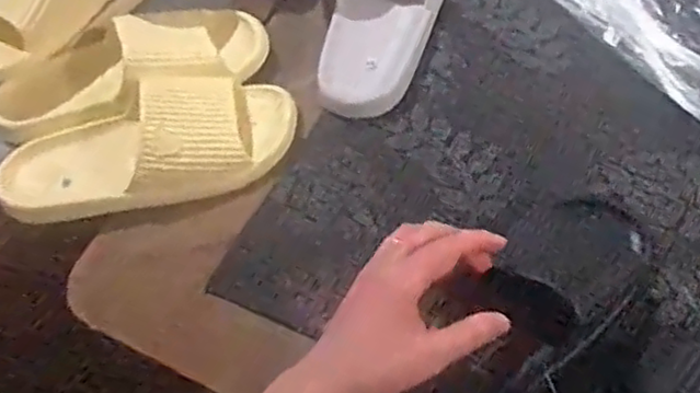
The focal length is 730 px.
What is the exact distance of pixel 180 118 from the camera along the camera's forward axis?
2.108 ft

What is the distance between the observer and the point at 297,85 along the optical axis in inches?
27.46

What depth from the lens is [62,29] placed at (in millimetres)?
710

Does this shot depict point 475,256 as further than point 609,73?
No

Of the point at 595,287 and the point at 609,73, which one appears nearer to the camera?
the point at 595,287

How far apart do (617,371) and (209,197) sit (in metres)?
0.355

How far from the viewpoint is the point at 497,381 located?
49.7 cm

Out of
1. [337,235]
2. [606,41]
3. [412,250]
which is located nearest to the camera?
[412,250]

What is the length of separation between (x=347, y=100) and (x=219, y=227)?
0.521ft

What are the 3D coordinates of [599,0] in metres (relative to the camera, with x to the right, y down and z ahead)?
(0.245, -0.191, 0.683)

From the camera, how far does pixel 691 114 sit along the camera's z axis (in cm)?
61.9

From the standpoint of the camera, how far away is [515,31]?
700 millimetres

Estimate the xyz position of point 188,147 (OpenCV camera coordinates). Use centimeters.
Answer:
(-13.4, -4.3, 63.8)

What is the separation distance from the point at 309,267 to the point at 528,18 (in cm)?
33.2

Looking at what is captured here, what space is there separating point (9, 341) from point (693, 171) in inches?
25.28

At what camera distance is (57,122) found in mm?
696

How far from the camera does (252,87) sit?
684mm

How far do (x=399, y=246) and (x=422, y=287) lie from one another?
0.032 m

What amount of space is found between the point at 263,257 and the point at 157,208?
4.08 inches

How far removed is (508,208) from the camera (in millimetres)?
589

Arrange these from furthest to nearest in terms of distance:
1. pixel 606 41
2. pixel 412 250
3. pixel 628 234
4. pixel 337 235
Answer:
pixel 606 41 > pixel 337 235 > pixel 628 234 > pixel 412 250

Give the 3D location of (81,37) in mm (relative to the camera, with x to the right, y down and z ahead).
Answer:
(-260, -157, 741)
